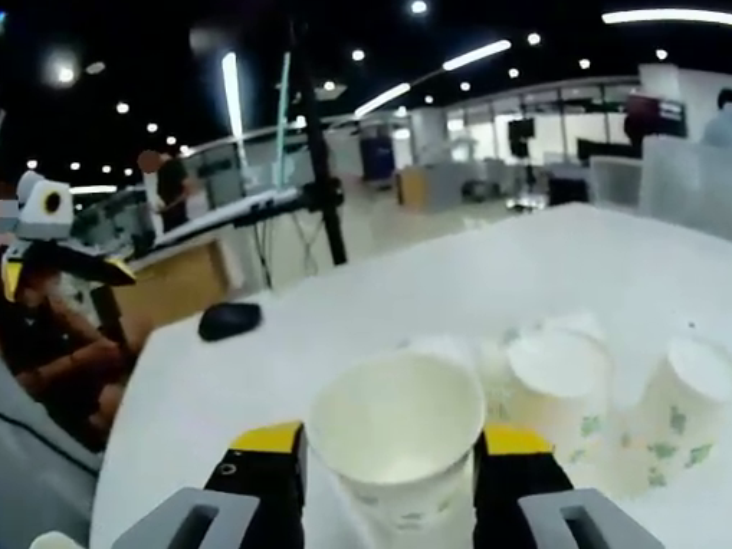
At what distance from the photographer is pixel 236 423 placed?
0.218 meters

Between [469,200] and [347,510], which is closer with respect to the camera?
[347,510]

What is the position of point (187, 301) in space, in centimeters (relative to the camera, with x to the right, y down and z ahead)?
(-106.0, 14.2, 158.7)

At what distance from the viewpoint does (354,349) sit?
0.298 m

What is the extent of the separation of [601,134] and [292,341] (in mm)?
6181

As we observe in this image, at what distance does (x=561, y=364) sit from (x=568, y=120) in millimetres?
6382

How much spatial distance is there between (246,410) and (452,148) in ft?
18.813

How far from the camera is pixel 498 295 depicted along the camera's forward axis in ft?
1.156

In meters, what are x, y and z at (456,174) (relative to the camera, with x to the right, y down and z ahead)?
(1.579, -1.793, 5.056)

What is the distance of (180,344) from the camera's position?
0.372m

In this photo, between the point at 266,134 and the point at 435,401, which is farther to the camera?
the point at 266,134

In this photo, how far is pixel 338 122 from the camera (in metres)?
5.347

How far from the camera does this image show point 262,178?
5.741 metres

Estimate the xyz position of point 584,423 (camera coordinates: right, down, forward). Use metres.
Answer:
(0.090, 0.061, 0.091)

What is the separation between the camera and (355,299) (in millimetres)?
414

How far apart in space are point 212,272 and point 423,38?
13.380 ft

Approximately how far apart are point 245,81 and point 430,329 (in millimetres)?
4971

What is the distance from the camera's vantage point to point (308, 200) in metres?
0.572

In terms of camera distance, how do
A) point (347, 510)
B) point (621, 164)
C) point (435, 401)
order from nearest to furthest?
point (435, 401), point (347, 510), point (621, 164)

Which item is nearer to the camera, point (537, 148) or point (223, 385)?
point (223, 385)

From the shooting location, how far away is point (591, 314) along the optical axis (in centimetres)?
26.6

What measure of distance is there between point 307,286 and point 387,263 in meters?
0.144

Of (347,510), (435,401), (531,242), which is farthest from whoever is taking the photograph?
(531,242)
